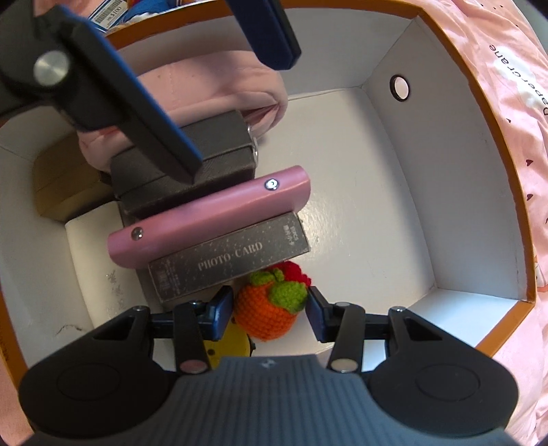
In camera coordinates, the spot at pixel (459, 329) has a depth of 12.1 centimeters.
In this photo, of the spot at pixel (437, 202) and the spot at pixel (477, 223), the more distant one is the spot at pixel (437, 202).
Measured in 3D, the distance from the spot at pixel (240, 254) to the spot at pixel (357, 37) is 16.5 centimeters.
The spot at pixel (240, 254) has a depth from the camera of 13.0 centimeters.
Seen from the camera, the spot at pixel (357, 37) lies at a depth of 13.4 centimeters.
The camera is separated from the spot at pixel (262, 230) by 13.2 centimeters.
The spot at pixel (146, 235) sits 10.8 centimeters from the camera.
